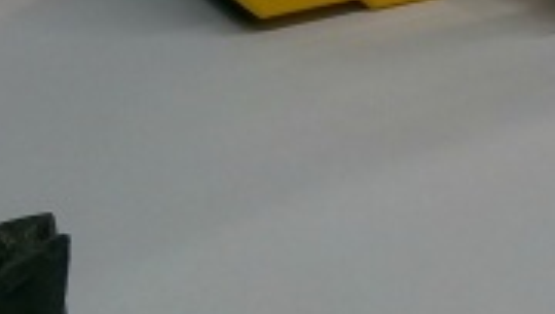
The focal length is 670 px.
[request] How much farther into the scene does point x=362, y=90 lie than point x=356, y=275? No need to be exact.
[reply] roughly 9 cm
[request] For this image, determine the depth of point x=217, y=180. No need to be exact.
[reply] roughly 24 cm
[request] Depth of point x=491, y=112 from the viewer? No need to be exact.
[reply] roughly 28 cm
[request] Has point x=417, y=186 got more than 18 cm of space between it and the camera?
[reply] yep
